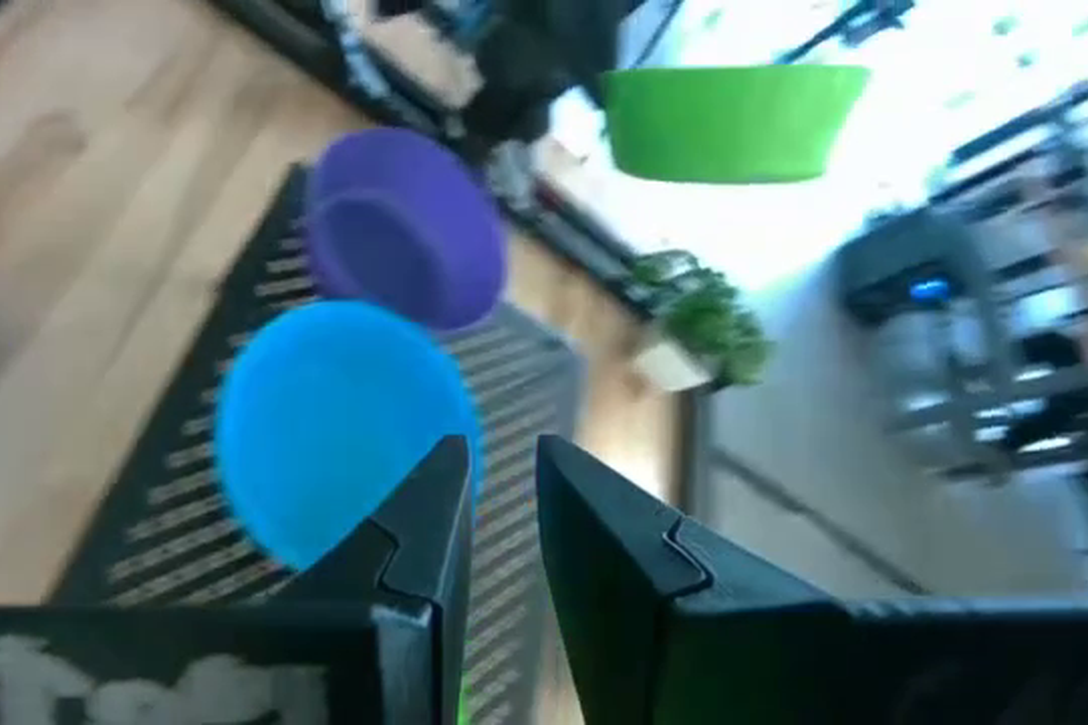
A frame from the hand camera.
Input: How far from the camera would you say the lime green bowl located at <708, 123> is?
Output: 0.26 m
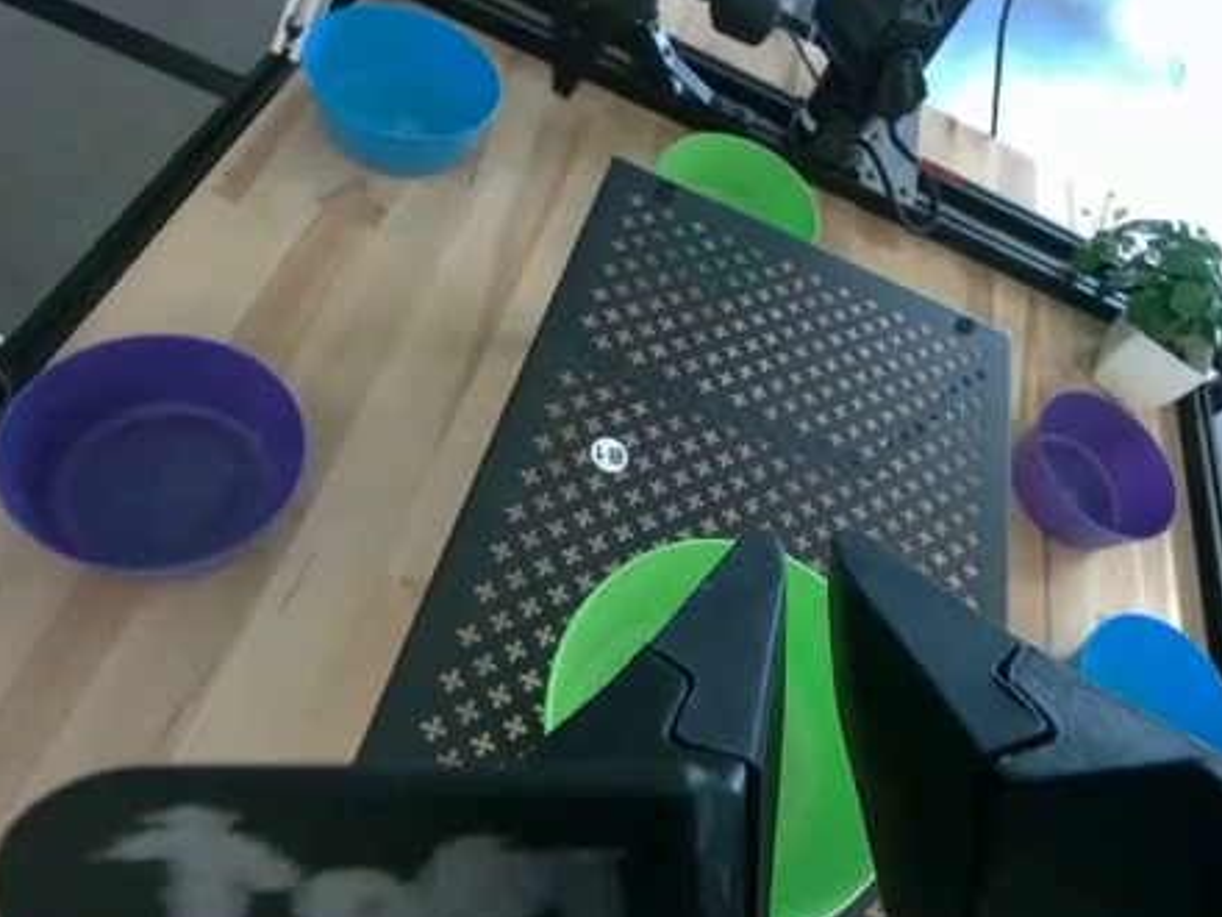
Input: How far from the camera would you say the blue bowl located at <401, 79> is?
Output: 0.61 m
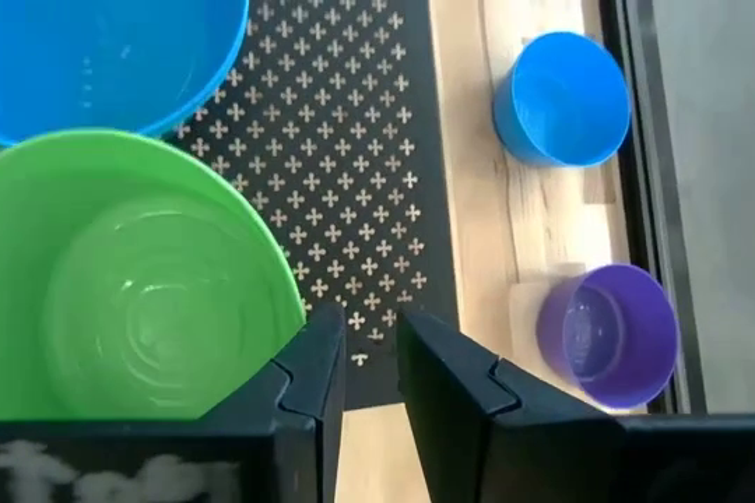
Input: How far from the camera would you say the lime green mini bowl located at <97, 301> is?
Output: 0.16 m
